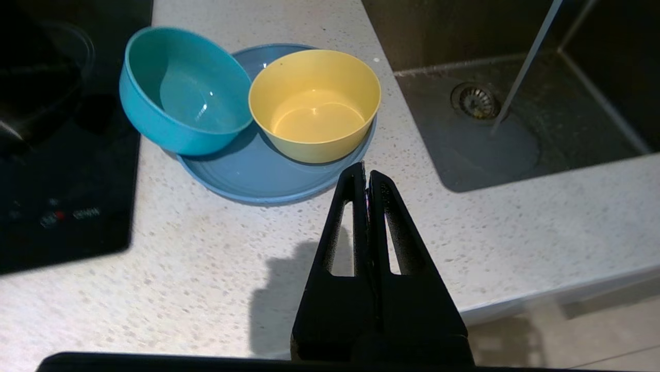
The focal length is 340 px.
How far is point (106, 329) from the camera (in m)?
0.256
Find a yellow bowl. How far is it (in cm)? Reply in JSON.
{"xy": [315, 92], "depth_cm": 34.7}
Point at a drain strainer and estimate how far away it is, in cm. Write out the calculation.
Position in the image: (473, 98)
Opposite edges: (454, 88), (497, 113)
Apparent size = √((497 − 454)² + (113 − 88)²) = 50 px
Physical size ≈ 8.9 cm
Distance from the camera = focal length × physical size / apparent size = 340 × 8.9 / 50 = 60.5 cm
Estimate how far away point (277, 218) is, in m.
0.301
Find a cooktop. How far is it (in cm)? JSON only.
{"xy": [69, 138], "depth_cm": 34.0}
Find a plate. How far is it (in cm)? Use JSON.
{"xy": [248, 173], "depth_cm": 31.2}
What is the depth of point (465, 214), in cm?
30.7
